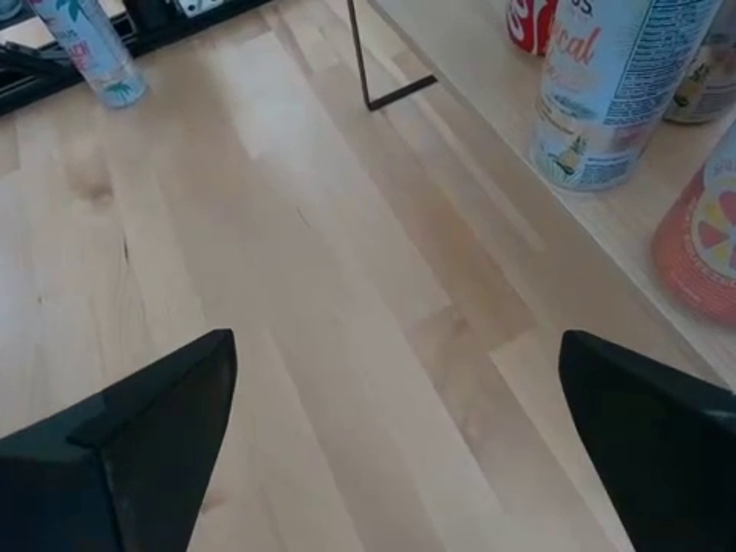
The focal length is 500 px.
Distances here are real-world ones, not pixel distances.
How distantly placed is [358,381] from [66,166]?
16.27 inches

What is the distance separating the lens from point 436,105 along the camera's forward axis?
0.51 m

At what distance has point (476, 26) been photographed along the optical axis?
0.34 meters

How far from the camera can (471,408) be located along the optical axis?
0.36m

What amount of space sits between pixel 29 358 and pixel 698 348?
1.594ft

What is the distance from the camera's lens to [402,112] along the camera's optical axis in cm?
50.9

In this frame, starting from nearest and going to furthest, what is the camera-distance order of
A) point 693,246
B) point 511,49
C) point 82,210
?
1. point 693,246
2. point 511,49
3. point 82,210

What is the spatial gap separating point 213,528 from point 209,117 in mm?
411

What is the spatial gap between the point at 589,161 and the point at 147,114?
0.50m

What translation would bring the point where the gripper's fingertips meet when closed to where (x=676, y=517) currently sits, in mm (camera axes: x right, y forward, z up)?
(40, -33, -18)

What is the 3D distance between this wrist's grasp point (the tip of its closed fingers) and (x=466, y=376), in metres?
0.28

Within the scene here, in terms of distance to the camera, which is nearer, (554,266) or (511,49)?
(511,49)

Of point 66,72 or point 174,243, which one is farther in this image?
point 66,72

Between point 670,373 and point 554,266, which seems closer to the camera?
point 670,373

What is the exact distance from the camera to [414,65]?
542 mm

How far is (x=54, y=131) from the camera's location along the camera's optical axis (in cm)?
56.9

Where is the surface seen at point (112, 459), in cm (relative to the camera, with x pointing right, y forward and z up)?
(-3.1, 5.9, -2.2)

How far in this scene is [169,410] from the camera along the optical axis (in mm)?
74

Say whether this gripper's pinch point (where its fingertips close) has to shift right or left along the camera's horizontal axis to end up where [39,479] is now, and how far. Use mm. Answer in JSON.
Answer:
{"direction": "left", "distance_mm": 39}

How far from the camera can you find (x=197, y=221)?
1.556 feet

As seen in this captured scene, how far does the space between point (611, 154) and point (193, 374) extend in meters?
0.22

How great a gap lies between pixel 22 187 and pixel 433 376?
19.07 inches

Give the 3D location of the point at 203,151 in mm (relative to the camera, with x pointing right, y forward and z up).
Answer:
(-174, 520, 132)

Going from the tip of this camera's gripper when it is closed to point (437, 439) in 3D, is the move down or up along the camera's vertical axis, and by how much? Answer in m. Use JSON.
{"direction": "down", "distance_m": 0.096}

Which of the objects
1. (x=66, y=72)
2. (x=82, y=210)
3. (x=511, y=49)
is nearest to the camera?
(x=511, y=49)

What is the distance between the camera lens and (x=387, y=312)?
0.40 metres

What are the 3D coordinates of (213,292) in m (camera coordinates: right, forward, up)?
(-0.135, 0.433, -0.014)
